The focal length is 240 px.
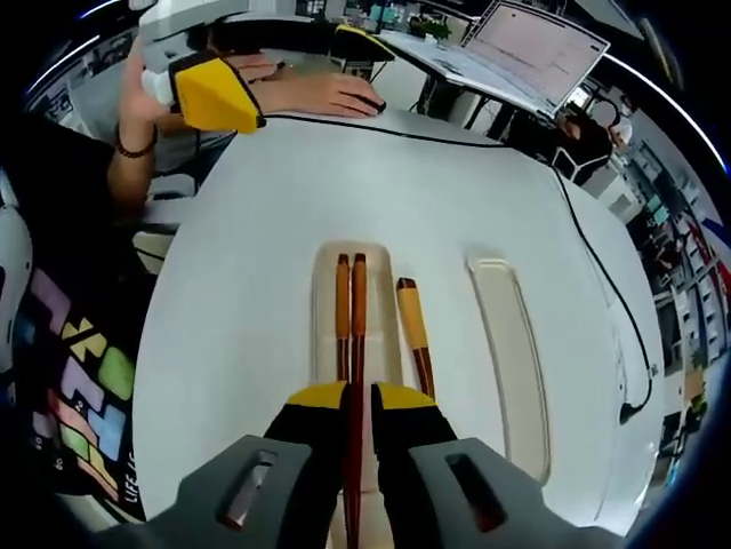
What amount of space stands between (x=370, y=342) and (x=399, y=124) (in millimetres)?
326

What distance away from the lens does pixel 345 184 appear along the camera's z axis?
228 millimetres

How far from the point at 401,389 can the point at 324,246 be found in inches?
5.08

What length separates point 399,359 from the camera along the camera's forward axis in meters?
0.156

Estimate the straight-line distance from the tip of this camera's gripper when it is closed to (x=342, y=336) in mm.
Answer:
39

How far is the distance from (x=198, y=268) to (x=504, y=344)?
262mm

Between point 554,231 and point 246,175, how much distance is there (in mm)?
415

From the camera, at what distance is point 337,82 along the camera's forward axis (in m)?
0.285

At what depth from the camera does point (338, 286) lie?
170 millimetres

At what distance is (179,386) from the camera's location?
0.389ft

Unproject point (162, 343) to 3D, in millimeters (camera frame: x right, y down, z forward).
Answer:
(-149, 52, 129)

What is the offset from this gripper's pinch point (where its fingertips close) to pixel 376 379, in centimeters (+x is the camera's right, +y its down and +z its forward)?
(-0.2, 1.4, 1.9)

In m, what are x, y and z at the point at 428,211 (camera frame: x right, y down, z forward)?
(0.067, -0.063, 0.230)

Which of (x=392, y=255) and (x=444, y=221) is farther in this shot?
(x=444, y=221)

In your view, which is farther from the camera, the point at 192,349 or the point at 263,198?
the point at 263,198

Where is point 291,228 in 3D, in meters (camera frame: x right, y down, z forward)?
(-0.059, -0.038, 0.194)

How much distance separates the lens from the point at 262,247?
18.0cm

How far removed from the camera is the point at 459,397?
149mm

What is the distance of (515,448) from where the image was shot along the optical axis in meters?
0.129

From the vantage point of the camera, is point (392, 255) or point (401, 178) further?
point (401, 178)

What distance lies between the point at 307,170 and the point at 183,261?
5.96 inches

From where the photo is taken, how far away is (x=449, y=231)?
0.222 m

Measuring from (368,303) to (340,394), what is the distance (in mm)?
85

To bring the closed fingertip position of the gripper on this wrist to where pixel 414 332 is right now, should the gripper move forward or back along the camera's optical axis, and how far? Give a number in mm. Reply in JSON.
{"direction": "forward", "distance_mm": 35}

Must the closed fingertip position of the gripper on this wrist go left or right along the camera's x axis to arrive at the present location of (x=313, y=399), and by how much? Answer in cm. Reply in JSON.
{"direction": "left", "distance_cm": 3.1}

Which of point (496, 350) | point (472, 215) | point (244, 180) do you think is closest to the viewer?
point (496, 350)

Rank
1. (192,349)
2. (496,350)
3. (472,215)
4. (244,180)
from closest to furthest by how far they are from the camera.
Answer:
1. (192,349)
2. (496,350)
3. (244,180)
4. (472,215)
